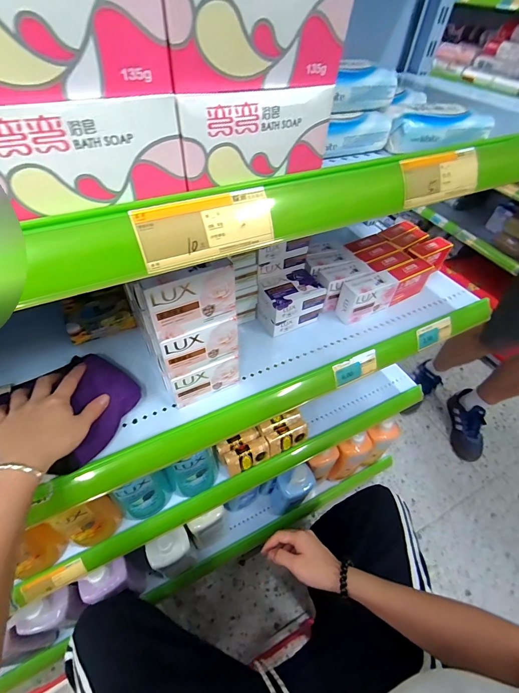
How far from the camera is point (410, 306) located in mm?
606

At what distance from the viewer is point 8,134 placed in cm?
14.9

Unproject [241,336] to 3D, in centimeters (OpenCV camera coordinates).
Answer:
(-2.8, -1.6, 51.8)

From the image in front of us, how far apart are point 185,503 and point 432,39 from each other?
96.1cm

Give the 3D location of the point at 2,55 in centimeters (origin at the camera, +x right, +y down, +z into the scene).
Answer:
(-10.7, -12.1, 13.5)

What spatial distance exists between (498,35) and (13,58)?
72.28 inches

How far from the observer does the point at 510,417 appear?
1.416m

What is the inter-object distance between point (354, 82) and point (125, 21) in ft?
0.623

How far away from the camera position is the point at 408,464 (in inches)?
47.60

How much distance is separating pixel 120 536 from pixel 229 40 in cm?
70.2

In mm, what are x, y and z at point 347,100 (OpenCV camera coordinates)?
(72, -202, 267)

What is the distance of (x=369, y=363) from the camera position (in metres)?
0.508

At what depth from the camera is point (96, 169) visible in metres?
0.174

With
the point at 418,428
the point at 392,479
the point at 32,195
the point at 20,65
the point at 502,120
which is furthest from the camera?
the point at 418,428

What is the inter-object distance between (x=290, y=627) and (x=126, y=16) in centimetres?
117.6

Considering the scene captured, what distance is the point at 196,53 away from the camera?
0.534 feet

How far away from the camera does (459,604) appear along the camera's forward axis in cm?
38.8

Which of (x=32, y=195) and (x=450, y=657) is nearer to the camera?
(x=32, y=195)

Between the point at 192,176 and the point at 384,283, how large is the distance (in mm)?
410

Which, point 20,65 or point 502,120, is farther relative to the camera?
point 502,120

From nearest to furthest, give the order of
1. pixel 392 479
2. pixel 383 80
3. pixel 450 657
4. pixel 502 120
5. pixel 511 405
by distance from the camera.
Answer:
pixel 383 80 < pixel 450 657 < pixel 502 120 < pixel 392 479 < pixel 511 405

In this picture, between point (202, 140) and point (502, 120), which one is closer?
point (202, 140)

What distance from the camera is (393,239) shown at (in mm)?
623
